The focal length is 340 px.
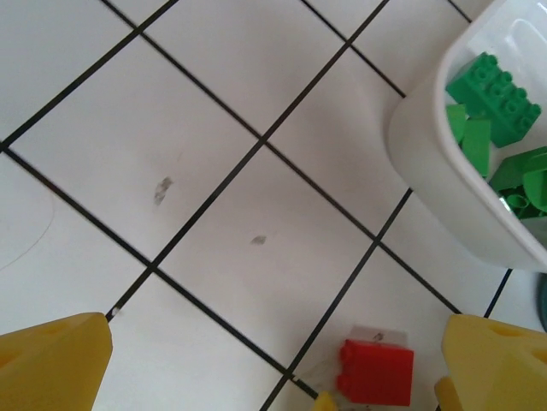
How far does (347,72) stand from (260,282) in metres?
0.155

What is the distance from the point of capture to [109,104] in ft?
0.631

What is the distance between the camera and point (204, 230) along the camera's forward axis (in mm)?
196

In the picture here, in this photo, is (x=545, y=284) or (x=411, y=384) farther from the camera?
(x=545, y=284)

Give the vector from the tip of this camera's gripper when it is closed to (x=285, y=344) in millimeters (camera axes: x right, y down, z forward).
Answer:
(6, 46, 105)

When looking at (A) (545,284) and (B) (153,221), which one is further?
(A) (545,284)

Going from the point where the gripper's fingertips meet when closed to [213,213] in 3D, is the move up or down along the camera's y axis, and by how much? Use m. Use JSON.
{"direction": "up", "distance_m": 0.031}

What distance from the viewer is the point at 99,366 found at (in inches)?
3.54

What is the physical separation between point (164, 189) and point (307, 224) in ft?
0.290

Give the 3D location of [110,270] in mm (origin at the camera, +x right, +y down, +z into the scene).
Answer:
(-87, 34, 180)

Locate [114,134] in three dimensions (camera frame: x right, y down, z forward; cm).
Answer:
(-8.9, -4.2, 19.1)

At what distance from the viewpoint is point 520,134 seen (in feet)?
0.788

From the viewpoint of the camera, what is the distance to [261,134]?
8.40 inches

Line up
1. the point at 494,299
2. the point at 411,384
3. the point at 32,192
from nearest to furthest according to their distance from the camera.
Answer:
the point at 32,192, the point at 411,384, the point at 494,299

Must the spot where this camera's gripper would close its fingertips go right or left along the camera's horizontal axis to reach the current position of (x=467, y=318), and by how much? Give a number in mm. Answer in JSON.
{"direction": "right", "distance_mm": 48}

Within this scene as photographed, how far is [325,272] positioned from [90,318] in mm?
149

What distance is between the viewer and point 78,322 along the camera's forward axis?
0.083m

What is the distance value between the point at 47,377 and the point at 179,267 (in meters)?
0.120

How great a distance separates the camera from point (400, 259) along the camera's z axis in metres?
0.226

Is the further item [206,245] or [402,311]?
[402,311]

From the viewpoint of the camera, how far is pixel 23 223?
6.81 inches

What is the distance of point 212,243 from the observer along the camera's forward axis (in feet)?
0.644

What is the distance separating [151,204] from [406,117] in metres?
0.159

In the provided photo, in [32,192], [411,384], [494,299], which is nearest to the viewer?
[32,192]

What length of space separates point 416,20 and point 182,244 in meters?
0.242

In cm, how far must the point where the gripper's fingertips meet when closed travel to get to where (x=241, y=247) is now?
10.9

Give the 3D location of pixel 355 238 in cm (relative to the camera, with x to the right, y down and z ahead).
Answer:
(5.5, 2.0, 22.0)
